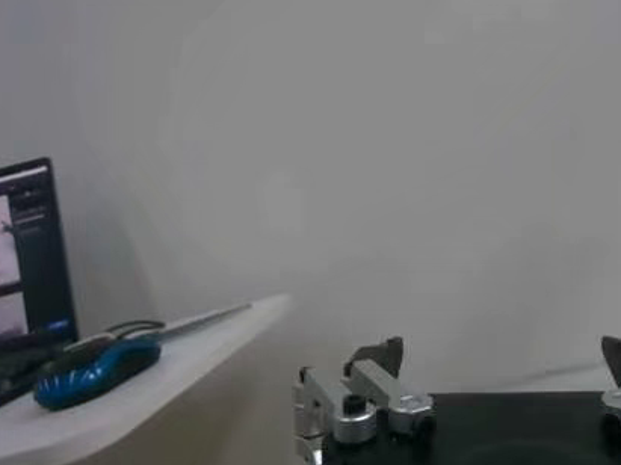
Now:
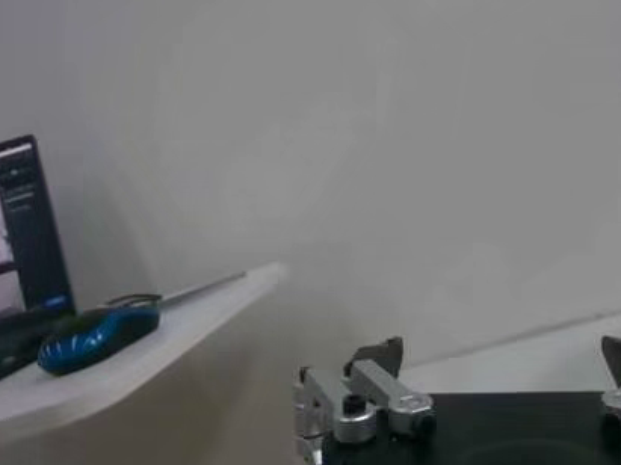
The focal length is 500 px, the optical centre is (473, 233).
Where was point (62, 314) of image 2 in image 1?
[64, 339]
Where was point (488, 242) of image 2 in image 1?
[496, 280]
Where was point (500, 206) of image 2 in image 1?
[510, 244]
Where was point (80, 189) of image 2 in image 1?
[91, 211]
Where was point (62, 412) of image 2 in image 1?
[54, 455]
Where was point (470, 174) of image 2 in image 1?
[481, 211]
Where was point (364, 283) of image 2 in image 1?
[369, 317]
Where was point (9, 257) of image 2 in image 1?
[16, 278]
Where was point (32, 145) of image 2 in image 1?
[47, 168]
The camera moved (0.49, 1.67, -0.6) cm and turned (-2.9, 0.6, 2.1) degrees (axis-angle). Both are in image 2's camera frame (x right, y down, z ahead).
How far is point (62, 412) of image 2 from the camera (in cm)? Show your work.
In image 1: (54, 455)
Lens distortion: small
Corrected for the turn = (54, 455) rotated by (2.9, -0.6, -2.1) degrees = (62, 442)
Shift in y = 442 - 412 = 30 px
Pixels from centre = 442 - 233 = 209 px
Depth = (focal length * move down - pixels from centre * move ahead) / shift = (500 * 1.67 - 209 * (-0.6)) / 30 = (835 - (-125.4)) / 30 = 960.4 / 30 = 32.0 cm
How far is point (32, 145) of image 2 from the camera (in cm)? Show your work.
In image 1: (47, 168)
Lens distortion: small
Corrected for the turn = (47, 168) rotated by (2.9, -0.6, -2.1) degrees = (32, 157)
Shift in y = 157 - 145 = 12 px
Pixels from centre = 157 - 233 = -76 px
Depth = (focal length * move down - pixels from centre * move ahead) / shift = (500 * 1.67 - (-76) * (-0.6)) / 12 = (835 - 45.6) / 12 = 789.4 / 12 = 65.8 cm
